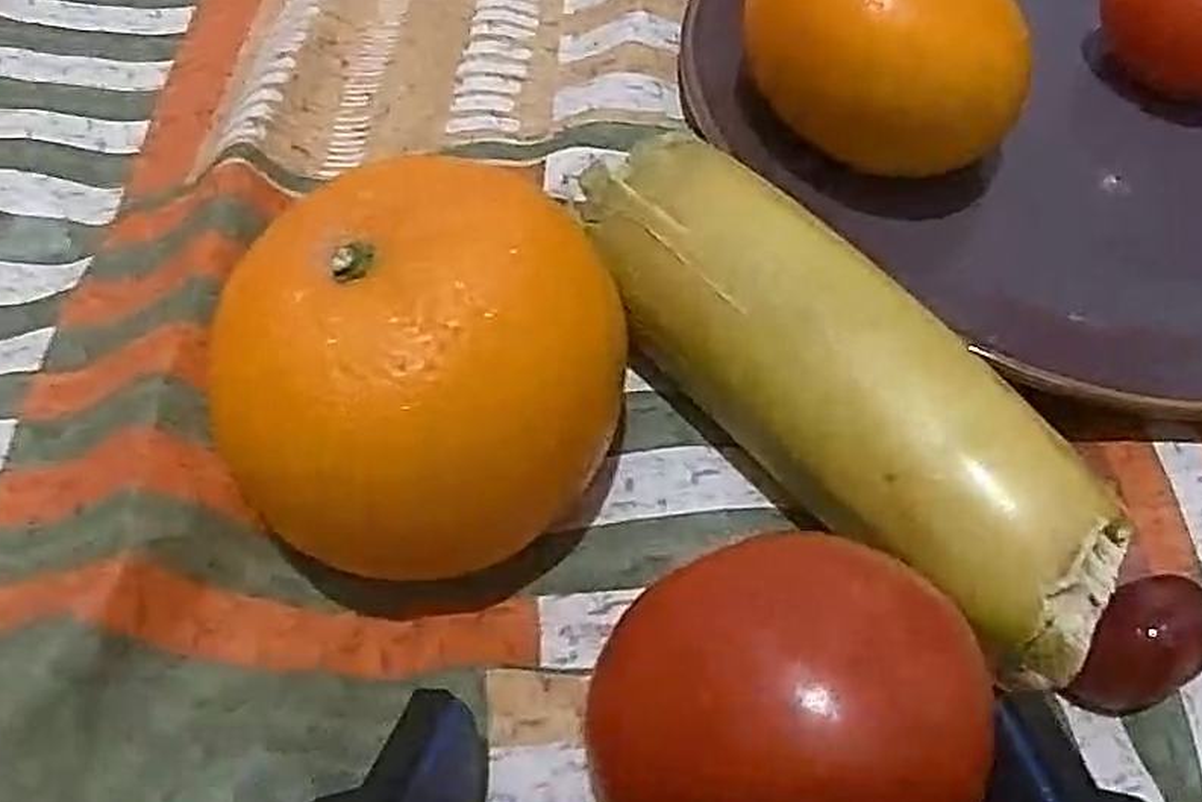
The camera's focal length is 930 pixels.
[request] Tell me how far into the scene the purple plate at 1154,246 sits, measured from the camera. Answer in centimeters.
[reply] 19.6 centimeters
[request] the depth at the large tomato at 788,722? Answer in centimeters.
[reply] 9.4 centimeters
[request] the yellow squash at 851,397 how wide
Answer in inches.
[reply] 1.4 inches
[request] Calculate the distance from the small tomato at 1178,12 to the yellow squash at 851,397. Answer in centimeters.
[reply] 15.6 centimeters
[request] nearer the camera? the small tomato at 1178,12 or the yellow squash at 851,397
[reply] the yellow squash
